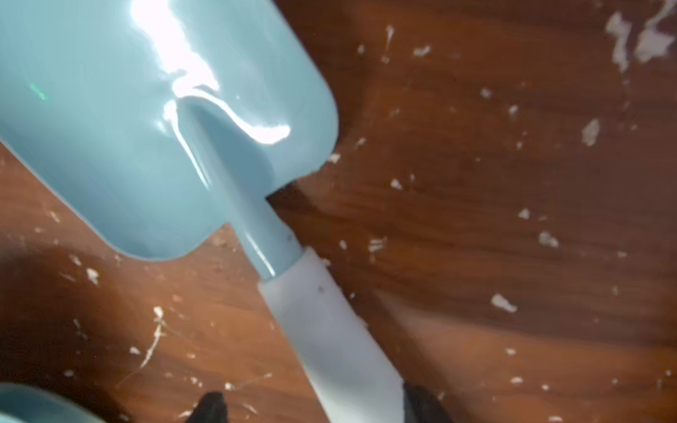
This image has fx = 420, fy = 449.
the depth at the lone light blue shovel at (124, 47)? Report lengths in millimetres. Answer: Approximately 96 millimeters
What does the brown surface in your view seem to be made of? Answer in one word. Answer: Wood
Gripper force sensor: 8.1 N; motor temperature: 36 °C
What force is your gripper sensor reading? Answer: 8.1 N
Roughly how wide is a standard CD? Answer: About 12 cm
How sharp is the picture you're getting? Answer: Somewhat soft and blurry
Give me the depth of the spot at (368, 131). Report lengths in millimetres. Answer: Approximately 115 millimeters
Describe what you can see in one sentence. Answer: A light blue shovel or dustpan with a white handle grip lies on a brown, wood-grained surface dotted with pale specks, with part of another light blue object at the bottom left corner.
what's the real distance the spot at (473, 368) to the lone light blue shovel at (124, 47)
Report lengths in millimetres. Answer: Approximately 133 millimeters
